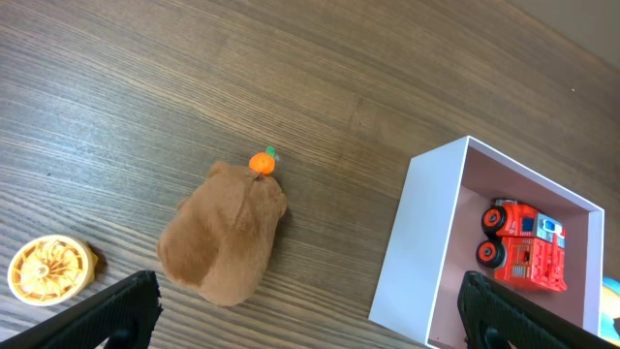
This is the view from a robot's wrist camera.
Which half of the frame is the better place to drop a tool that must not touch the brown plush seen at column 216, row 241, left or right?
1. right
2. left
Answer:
1
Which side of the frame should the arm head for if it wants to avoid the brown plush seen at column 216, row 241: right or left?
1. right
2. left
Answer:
1
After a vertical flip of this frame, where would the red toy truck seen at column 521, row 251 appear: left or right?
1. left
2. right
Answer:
2
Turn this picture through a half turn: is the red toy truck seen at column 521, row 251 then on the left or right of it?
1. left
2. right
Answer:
1
